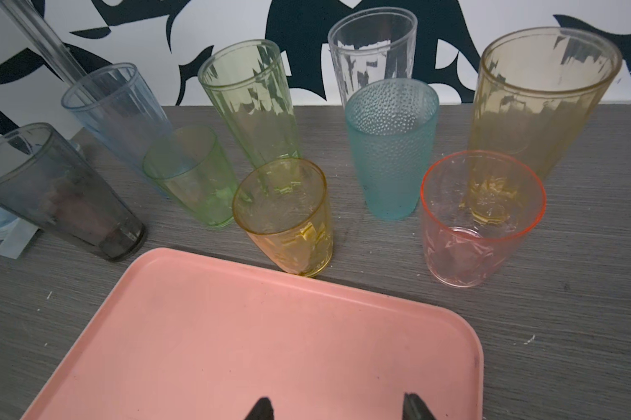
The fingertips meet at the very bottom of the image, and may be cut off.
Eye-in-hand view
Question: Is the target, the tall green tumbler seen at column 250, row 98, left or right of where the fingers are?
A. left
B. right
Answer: A

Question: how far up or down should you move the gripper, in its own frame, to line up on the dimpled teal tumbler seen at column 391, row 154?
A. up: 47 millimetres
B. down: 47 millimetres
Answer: A

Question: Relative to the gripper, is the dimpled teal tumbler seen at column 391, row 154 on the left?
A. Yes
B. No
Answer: B

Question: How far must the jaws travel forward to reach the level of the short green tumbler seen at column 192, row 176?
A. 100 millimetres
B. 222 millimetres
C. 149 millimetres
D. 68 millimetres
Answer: B

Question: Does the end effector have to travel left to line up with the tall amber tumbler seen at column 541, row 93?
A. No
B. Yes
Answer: A

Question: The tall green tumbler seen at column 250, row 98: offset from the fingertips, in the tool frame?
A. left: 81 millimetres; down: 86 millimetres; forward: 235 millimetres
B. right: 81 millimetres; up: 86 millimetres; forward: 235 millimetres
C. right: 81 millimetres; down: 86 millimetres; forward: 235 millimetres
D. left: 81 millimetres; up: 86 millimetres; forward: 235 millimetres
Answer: D

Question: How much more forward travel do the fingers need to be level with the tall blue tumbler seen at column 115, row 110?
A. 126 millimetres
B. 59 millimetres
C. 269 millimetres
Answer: C

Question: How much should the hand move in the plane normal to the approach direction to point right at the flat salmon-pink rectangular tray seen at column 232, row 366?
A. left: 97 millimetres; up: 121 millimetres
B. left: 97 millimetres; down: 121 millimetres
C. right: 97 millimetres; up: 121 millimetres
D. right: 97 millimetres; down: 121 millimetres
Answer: B

